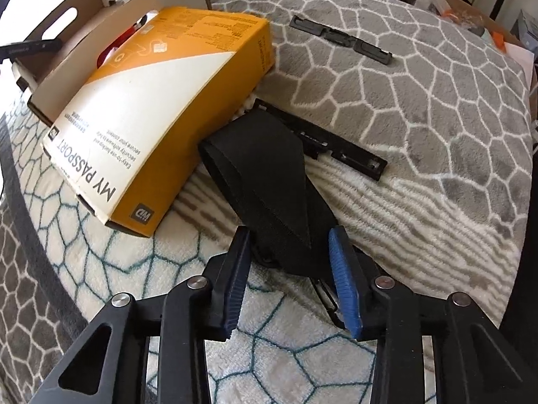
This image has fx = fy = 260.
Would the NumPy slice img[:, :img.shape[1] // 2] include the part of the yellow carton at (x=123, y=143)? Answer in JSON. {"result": "yes"}
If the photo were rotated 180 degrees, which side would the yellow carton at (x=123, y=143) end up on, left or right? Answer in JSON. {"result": "right"}
